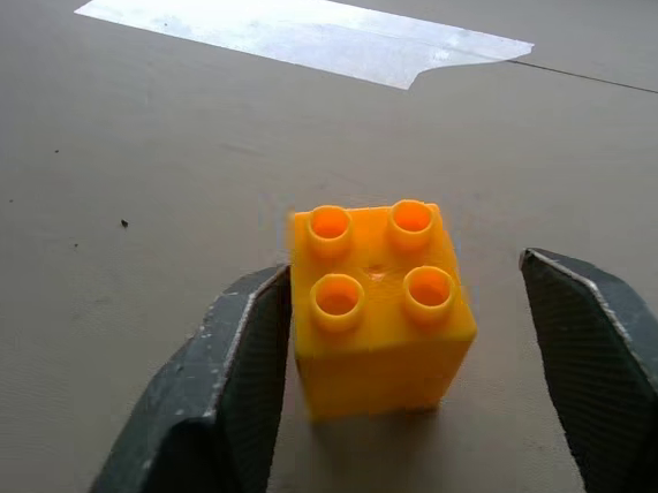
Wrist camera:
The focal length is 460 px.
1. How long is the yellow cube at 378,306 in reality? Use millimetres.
46mm
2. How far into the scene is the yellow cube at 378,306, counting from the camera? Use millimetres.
84mm
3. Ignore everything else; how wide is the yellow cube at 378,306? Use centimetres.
3.3cm
